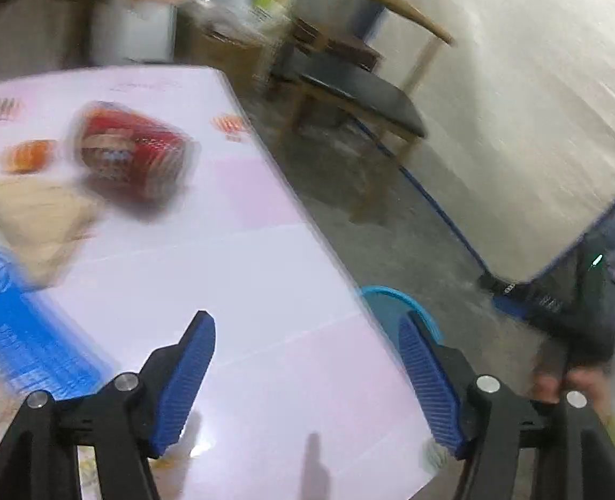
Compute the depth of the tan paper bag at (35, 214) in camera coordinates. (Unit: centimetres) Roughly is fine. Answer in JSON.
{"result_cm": 18}
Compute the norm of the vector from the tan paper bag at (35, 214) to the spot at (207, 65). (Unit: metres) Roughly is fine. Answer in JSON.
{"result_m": 1.27}
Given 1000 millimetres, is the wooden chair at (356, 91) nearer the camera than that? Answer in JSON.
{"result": true}
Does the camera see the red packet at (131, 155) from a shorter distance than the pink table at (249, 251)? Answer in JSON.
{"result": true}
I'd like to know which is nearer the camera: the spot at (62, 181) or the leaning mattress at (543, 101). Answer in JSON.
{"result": "spot at (62, 181)"}
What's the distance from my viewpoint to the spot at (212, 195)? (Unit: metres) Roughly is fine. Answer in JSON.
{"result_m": 0.30}
